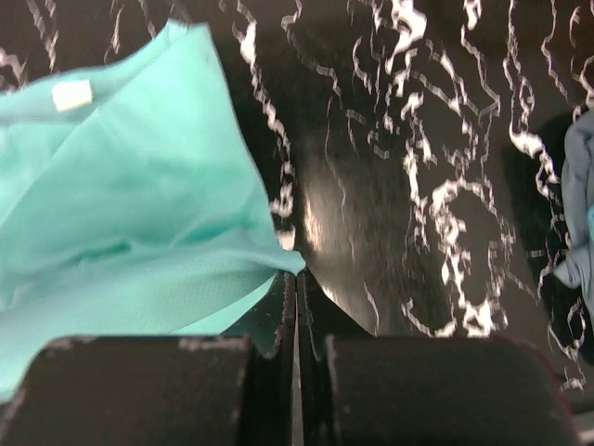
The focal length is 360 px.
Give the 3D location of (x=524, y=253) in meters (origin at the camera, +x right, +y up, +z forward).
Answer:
(0.194, -0.023, 0.312)

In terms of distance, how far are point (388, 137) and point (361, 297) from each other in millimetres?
135

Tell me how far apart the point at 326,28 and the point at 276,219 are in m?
0.154

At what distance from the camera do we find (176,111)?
0.867ft

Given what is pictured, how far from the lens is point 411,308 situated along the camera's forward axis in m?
0.313

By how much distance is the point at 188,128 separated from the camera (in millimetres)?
267

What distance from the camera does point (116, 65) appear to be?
0.268 m

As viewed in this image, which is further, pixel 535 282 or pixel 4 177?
pixel 535 282

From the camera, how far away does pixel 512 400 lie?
30mm

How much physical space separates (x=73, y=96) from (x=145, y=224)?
0.106 m

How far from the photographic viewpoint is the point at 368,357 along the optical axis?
3.3cm

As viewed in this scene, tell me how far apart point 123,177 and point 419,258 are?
24.4 centimetres

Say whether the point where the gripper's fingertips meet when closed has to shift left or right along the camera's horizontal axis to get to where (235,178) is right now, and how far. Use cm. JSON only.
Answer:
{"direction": "left", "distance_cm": 4.8}

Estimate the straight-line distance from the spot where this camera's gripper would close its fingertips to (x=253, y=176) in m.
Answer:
0.145

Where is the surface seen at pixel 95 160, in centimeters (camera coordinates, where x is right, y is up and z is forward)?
(-15.2, 4.9, 26.7)

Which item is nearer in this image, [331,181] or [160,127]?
[160,127]

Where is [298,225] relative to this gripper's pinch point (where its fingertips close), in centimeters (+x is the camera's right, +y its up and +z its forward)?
(0.0, 2.1, 14.9)

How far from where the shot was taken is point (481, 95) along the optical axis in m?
0.292

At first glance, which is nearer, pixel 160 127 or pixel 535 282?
pixel 160 127

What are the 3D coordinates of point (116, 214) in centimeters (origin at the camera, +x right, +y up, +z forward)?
(-13.9, 1.0, 27.3)

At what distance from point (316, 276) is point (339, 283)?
0.066ft

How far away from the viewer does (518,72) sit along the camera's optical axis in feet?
0.956

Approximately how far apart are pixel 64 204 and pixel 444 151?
300mm

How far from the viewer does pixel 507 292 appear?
31.5cm

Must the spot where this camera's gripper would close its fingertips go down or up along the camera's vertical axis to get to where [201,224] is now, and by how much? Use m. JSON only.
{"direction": "up", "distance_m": 0.021}
